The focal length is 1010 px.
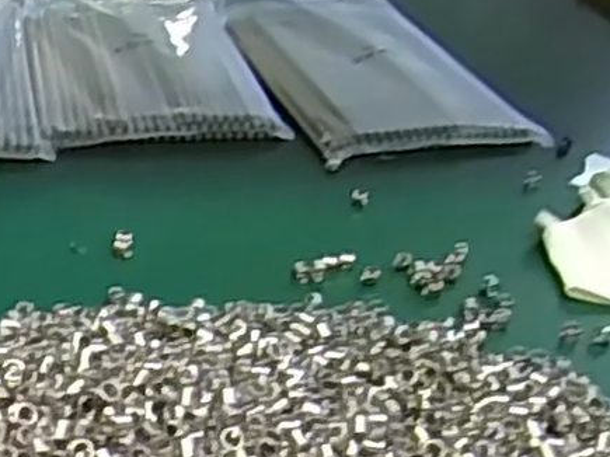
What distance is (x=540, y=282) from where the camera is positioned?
63.9cm

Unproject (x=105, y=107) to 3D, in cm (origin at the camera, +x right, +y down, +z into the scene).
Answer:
(-15.1, -9.2, 75.8)

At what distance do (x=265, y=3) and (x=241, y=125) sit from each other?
26.6 centimetres

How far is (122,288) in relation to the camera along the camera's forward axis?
1.865 feet

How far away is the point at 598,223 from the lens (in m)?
0.68

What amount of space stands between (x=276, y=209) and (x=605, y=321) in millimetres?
223

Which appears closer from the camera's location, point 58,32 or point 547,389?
point 547,389

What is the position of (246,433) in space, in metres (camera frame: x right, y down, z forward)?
(-0.026, 0.092, 0.445)

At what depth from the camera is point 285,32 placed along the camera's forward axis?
94.0cm

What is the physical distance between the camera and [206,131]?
77.0 cm

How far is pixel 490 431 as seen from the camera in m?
0.48

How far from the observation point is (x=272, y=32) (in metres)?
0.94

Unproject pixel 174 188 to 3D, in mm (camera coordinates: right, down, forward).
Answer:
(-91, -28, 696)

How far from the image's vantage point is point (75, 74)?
807 mm

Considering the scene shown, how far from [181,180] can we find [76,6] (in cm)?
32.4

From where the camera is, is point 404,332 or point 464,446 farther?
point 404,332

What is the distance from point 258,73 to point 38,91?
7.63 inches

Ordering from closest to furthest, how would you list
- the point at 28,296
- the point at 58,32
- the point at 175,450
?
the point at 175,450
the point at 28,296
the point at 58,32

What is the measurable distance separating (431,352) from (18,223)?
277 mm

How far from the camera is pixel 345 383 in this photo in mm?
516

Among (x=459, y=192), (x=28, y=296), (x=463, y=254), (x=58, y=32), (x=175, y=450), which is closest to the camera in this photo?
(x=175, y=450)

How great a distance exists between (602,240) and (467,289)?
10.6cm

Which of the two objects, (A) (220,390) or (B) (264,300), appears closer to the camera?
(A) (220,390)
